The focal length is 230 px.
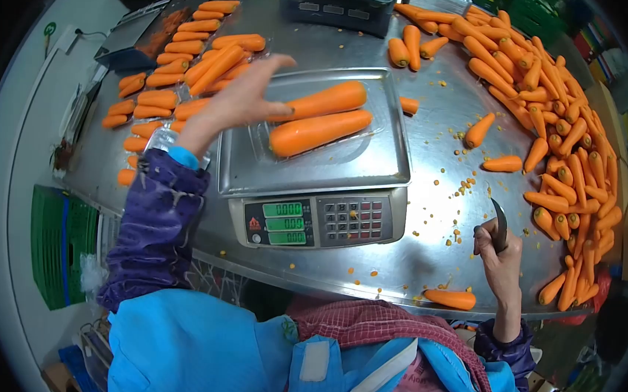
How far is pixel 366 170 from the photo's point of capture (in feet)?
1.209

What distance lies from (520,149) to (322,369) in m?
0.728

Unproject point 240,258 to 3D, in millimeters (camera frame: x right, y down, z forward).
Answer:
(-171, 141, 494)

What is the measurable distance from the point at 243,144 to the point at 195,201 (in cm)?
19.8

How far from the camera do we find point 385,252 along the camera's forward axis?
0.449m

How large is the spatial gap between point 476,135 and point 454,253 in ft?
0.935

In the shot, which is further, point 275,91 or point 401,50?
point 401,50

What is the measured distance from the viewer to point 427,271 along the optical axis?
1.438 ft

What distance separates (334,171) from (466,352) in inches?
13.00

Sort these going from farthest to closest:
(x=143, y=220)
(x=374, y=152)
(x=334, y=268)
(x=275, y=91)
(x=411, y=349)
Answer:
(x=334, y=268), (x=275, y=91), (x=374, y=152), (x=143, y=220), (x=411, y=349)

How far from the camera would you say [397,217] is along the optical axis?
40.4cm

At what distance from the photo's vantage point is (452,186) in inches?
17.92

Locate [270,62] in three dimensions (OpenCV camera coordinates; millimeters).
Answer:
(-55, -169, 249)

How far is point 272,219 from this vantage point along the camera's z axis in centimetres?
42.6

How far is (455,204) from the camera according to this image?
449 mm

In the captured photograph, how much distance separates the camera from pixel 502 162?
1.443ft

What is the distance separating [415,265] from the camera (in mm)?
444

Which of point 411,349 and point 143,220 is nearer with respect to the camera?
point 411,349

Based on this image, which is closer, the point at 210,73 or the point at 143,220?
the point at 143,220

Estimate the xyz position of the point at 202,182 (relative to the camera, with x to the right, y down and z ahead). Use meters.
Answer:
(-0.123, -0.016, 0.231)

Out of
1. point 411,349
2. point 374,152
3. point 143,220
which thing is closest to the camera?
point 411,349

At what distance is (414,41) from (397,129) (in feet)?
1.171

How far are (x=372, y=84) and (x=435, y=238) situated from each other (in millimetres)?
346
